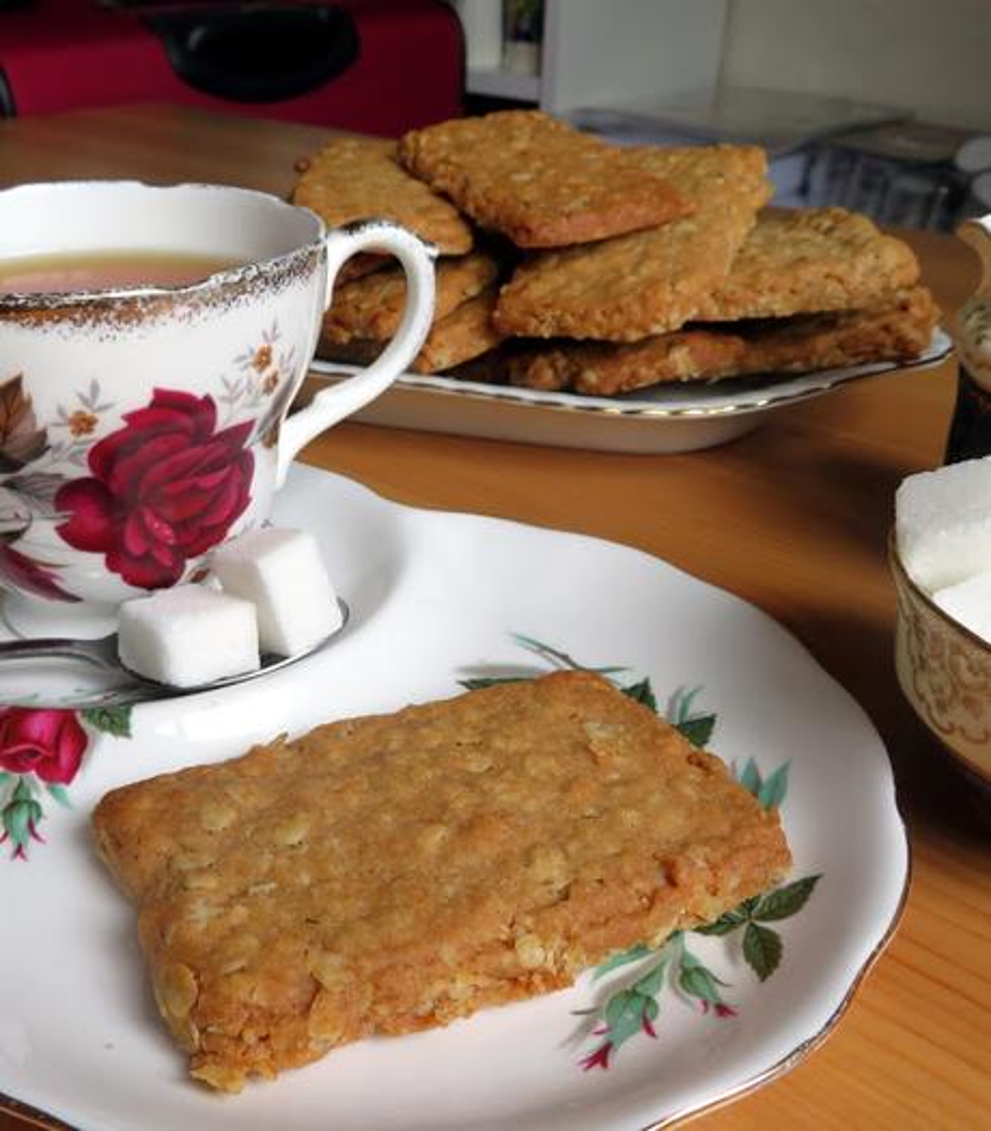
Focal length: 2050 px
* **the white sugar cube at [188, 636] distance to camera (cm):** 28.3
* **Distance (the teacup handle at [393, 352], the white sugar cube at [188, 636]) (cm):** 7.6
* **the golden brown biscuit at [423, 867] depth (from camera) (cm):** 24.6
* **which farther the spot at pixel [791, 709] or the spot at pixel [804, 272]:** spot at pixel [804, 272]
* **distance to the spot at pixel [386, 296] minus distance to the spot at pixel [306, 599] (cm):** 8.4
